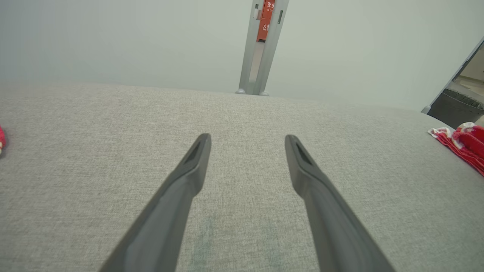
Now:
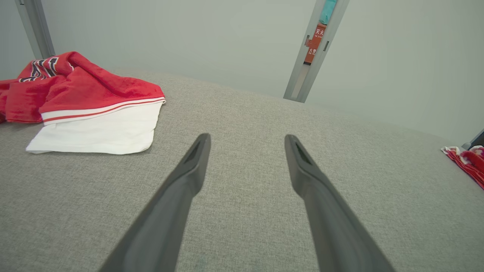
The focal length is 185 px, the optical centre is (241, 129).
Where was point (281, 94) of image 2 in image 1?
[236, 81]
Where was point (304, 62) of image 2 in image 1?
[258, 40]
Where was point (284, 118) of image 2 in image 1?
[235, 130]
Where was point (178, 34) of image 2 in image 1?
[79, 18]
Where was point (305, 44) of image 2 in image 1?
[255, 16]
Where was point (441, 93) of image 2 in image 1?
[403, 59]
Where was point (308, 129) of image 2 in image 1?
[272, 144]
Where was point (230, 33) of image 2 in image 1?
[153, 8]
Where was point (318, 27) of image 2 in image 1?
out of view
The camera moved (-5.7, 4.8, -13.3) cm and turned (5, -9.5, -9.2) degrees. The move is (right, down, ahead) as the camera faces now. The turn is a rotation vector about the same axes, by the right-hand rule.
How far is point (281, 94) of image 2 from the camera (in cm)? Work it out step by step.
In image 1: (236, 81)
Lens distortion: small
Corrected for the turn = (236, 81) rotated by (-5, 9.5, 9.2) degrees = (273, 100)
Shift in x = 273 - 281 = -8 px, too small to triangulate
Depth ≈ 78.0 cm
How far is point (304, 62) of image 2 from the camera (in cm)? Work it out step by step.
In image 1: (258, 40)
Lens distortion: small
Corrected for the turn = (258, 40) rotated by (-5, 9.5, 9.2) degrees = (301, 63)
Shift in x = 301 - 304 = -3 px, too small to triangulate
Depth ≈ 71.3 cm
